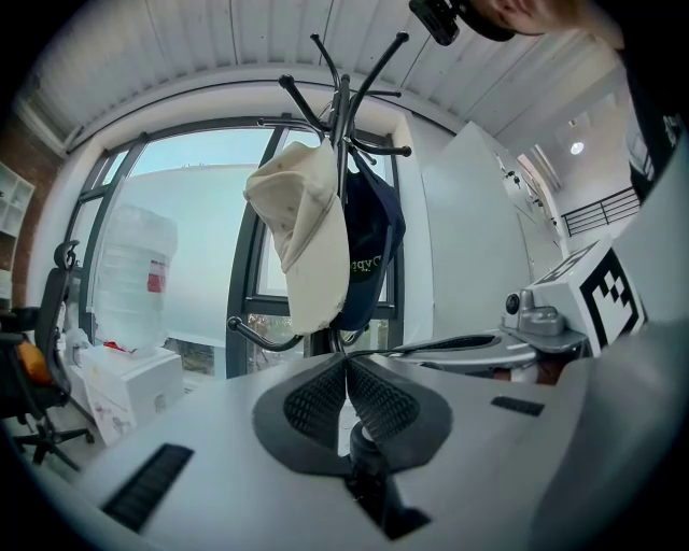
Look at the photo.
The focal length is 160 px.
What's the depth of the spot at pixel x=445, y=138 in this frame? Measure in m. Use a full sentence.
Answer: The camera sees the spot at pixel x=445, y=138 at a depth of 0.802 meters.
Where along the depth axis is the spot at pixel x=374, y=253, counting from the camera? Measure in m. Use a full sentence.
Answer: The camera sees the spot at pixel x=374, y=253 at a depth of 0.243 meters.
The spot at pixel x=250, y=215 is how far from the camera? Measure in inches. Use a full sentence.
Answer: The range from the camera to the spot at pixel x=250, y=215 is 31.7 inches.
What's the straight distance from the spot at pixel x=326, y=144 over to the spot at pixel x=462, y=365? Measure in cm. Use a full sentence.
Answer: The distance separating the spot at pixel x=326, y=144 and the spot at pixel x=462, y=365 is roughly 29.0 centimeters.
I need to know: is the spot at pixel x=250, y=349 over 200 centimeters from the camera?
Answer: no
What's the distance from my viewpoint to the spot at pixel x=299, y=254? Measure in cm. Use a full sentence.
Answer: From the lens, the spot at pixel x=299, y=254 is about 15.9 centimeters away.
